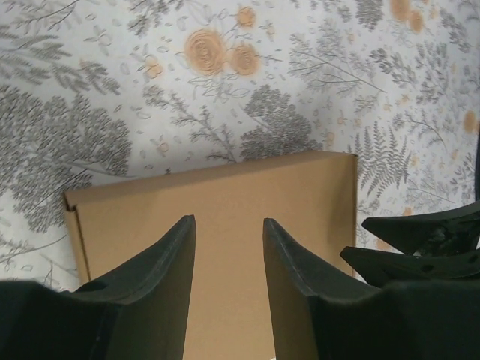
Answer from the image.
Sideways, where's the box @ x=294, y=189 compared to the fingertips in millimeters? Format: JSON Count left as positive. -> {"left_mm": -53}
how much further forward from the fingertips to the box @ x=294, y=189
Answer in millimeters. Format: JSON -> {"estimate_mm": 95}
